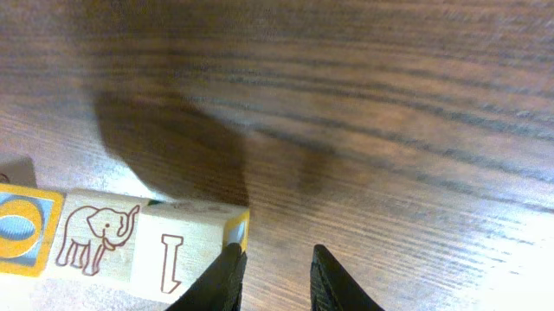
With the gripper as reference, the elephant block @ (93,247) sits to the left.
